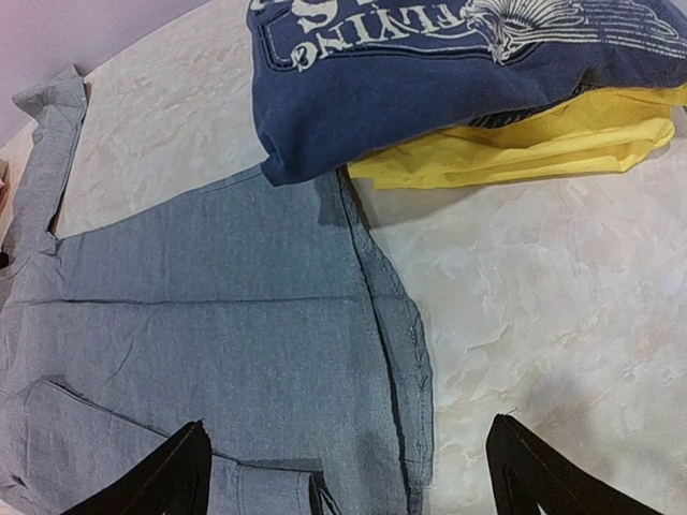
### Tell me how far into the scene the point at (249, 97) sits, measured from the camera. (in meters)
About 0.292 meters from the camera.

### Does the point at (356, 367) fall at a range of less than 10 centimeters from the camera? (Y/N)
N

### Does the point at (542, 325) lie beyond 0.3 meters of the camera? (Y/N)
N

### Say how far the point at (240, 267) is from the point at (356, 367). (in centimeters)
Approximately 10.4 centimeters.

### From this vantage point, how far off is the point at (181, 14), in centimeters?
Around 40.0 centimeters.

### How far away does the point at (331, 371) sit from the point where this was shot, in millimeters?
Roughly 203 millimeters from the viewpoint.

